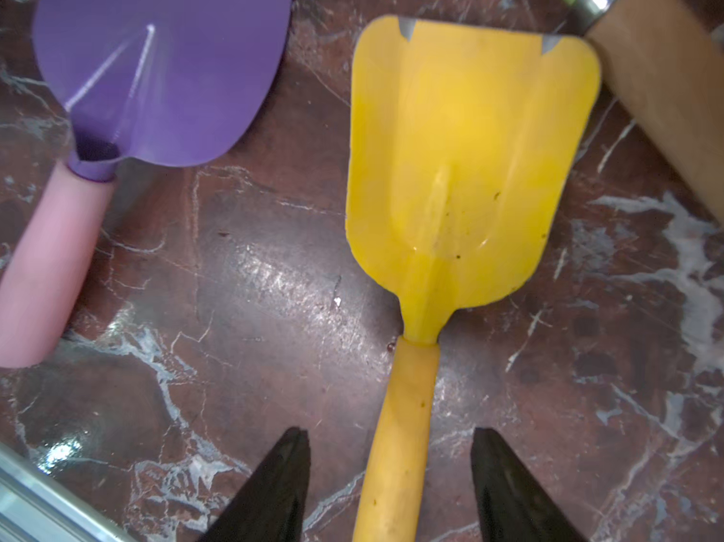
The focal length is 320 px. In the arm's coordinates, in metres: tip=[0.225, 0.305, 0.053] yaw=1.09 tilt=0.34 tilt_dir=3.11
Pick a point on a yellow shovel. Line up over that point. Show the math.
Yellow shovel: pixel (471, 102)
Spot straight below the gripper: (401, 387)
Error right in the picture ≈ 0.022 m
Error up in the picture ≈ 0.095 m
Picture right, in the arm's axes = (cos(yaw), sin(yaw)) = (cos(1.09), sin(1.09)) = (0.462, 0.887)
Picture up, in the arm's axes = (-sin(yaw), cos(yaw)) = (-0.887, 0.462)
Move = error right * picture right + error up * picture up = 0.022 * (0.462, 0.887) + 0.095 * (-0.887, 0.462) = (-0.074, 0.063) m
New position = tip + move = (0.225, 0.305) + (-0.074, 0.063) = (0.151, 0.368) m
Distance to move = sqrt((-0.074)^2 + 0.063^2) = 0.097 m
Lined up already (within 0.02 m)? 0.097 >= 0.02, so no
